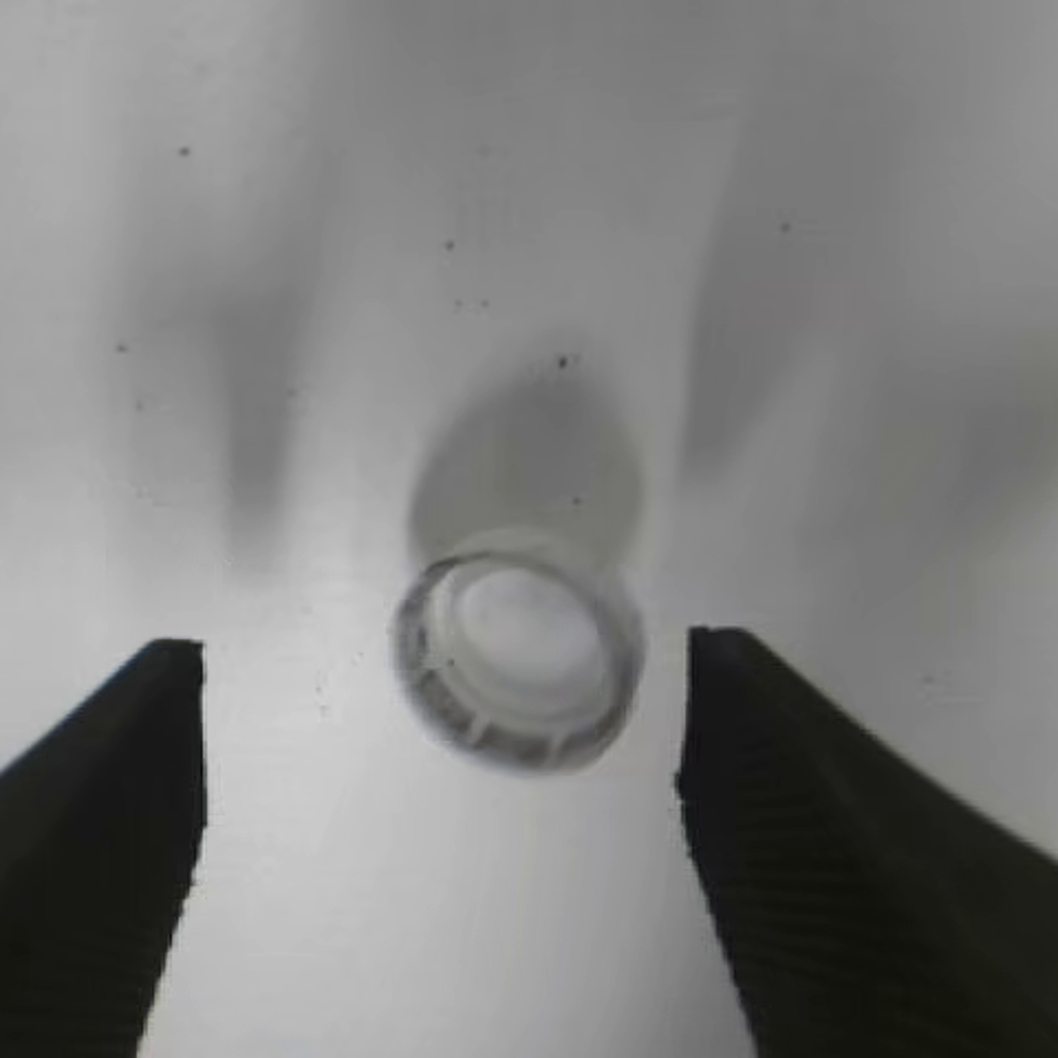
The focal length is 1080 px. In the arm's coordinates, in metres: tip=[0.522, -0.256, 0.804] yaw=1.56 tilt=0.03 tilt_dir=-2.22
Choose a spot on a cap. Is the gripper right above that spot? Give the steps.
Cap: pixel (519, 653)
Going straight down, the gripper lands at: (449, 615)
Error right in the image: about 0.010 m
Error up in the image: about -0.006 m
Image right, in the arm's axes = (cos(yaw), sin(yaw)) = (cos(1.56), sin(1.56)) = (0.011, 1.000)
Image up, in the arm's axes = (-sin(yaw), cos(yaw)) = (-1.000, 0.011)
Move = error right * image right + error up * image up = 0.010 * (0.011, 1.000) + (-0.006) * (-1.000, 0.011) = (0.006, 0.010) m
Goal = tip + move = (0.522, -0.256) + (0.006, 0.010) = (0.528, -0.246) m
Length of the move = sqrt(0.006^2 + 0.010^2) = 0.012 m
Lined up (within 0.02 m)? 0.012 < 0.02, so yes
